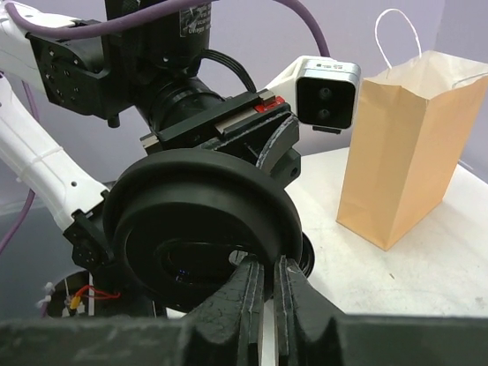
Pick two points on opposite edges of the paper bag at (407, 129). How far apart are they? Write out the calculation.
True size ≈ 33.5 cm
Edges: (355, 232), (445, 55)
Size in the image = √((445 − 355)² + (232 − 55)²) = 199 px
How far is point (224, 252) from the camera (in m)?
0.142
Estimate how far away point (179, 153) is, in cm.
13.3
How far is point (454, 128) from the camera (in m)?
0.535
